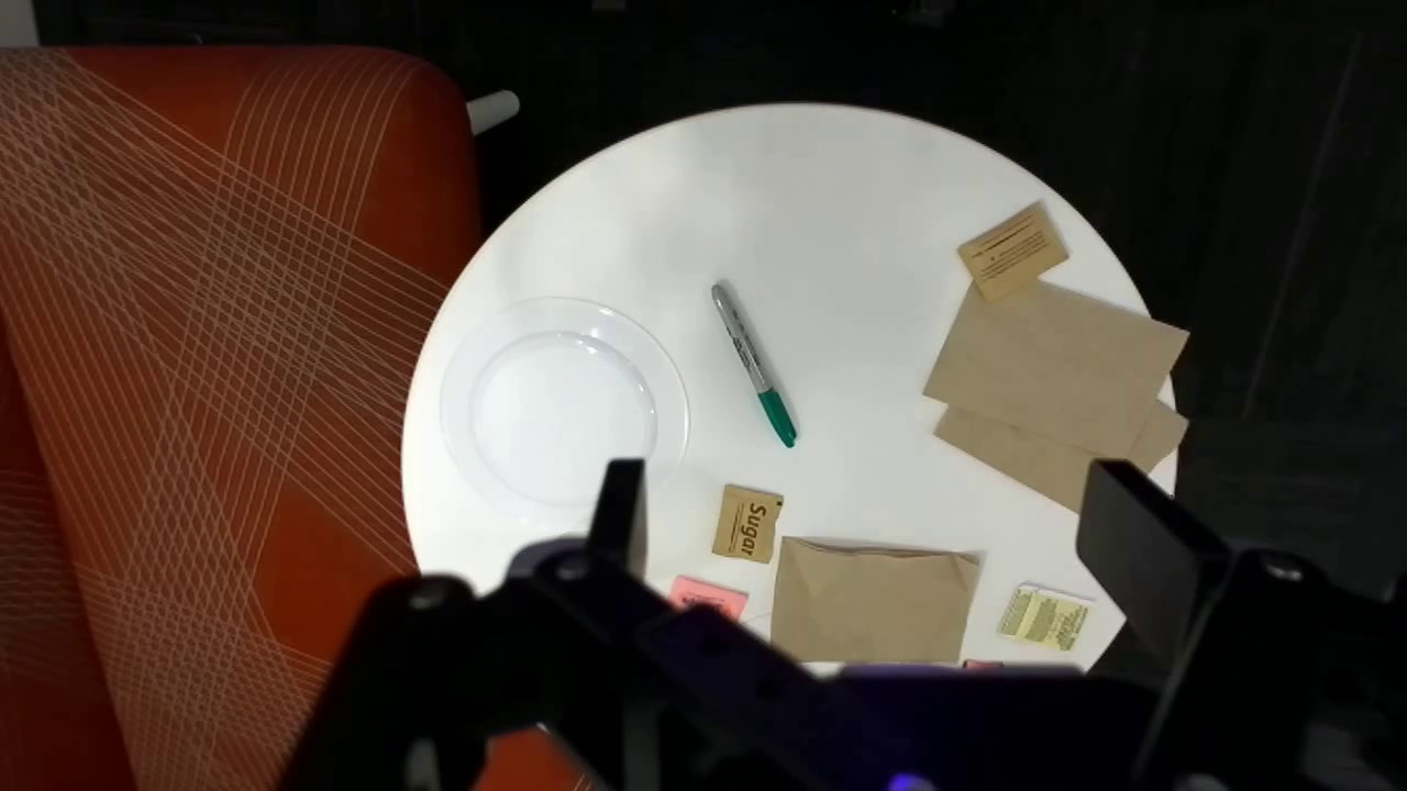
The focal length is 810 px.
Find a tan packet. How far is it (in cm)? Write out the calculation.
Pixel: (1014, 252)
Opposite edges: (972, 278), (1057, 229)
Span in pixels = sqrt((1057 - 972)^2 + (278 - 229)^2) = 98 px
Real span ≈ 6.5 cm
Distance from the camera = focal length * real span / span in pixels = 810 * 6.5 / 98 = 53.7 cm
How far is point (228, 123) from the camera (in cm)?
80.3
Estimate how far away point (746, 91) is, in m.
1.23
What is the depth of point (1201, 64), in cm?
119.0
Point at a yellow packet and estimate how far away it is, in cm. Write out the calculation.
Pixel: (1047, 619)
Opposite edges: (1007, 607), (1082, 628)
Span in pixels = sqrt((1082 - 1007)^2 + (628 - 607)^2) = 78 px
Real span ≈ 6.6 cm
Distance from the camera = focal length * real span / span in pixels = 810 * 6.6 / 78 = 68.5 cm
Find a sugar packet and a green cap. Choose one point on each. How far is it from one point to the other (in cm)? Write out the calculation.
Sugar packet: at (749, 524), depth ≈ 64.2 cm
Green cap: at (777, 418), depth ≈ 59.9 cm
Difference across the image ≈ 8.8 cm
Depth difference = 64.2 - 59.9 = 4.3 cm
Distance = sqrt(difference across the image^2 + depth difference^2) = sqrt(8.8^2 + 4.3^2) = 9.8 cm
